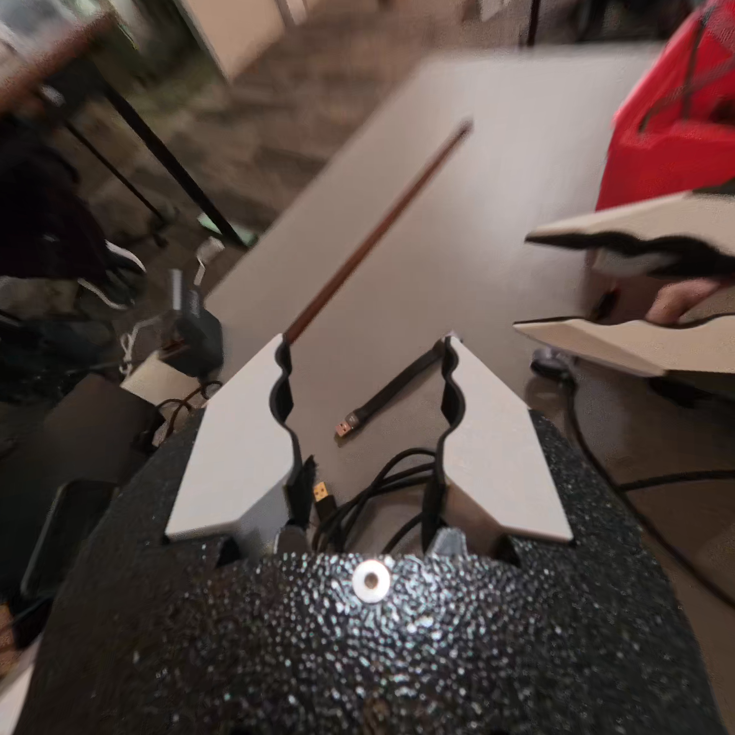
**Now find how far the metal USB plug seen at (345, 428) is from the grey table seen at (457, 206). Tell me briefly.**
~11.2 inches

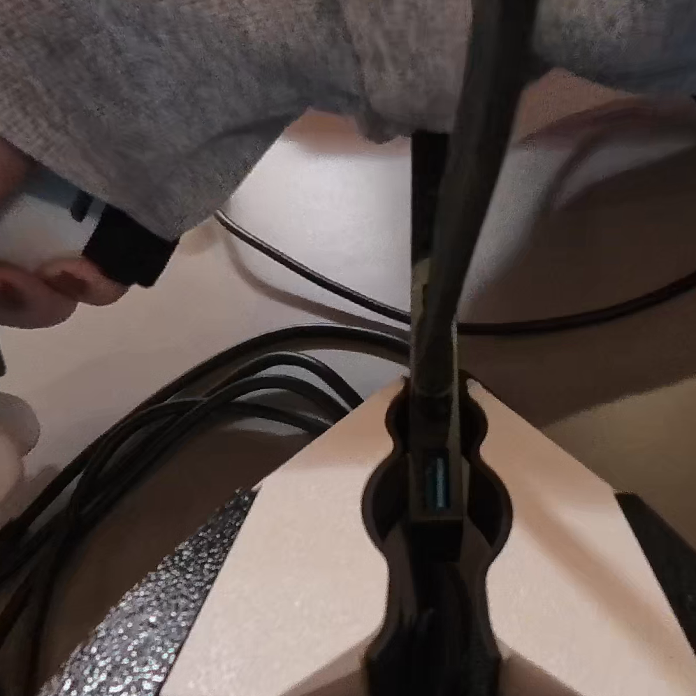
**Now find how far the slim dark USB hub seen at (437, 480) is from pixel (594, 235). Tell me briefly.**
~5.5 inches

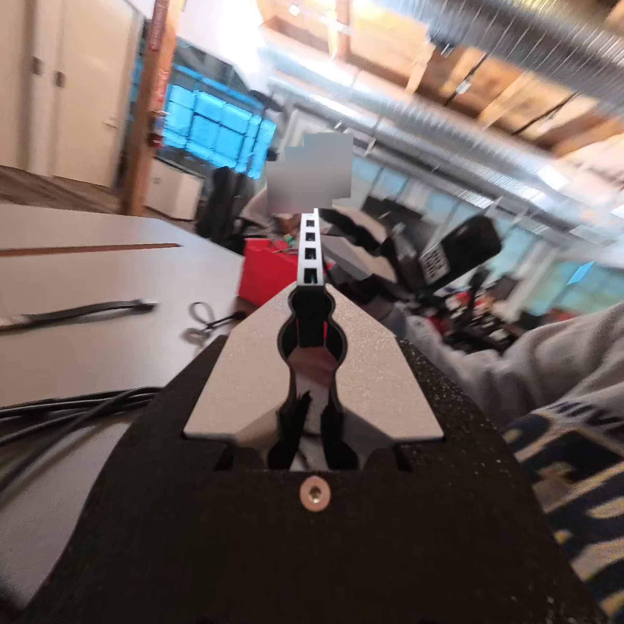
**Now find how far pixel (496, 401) is from the dark hub seen at (310, 256). Tell me briefly.**
~13.0 inches

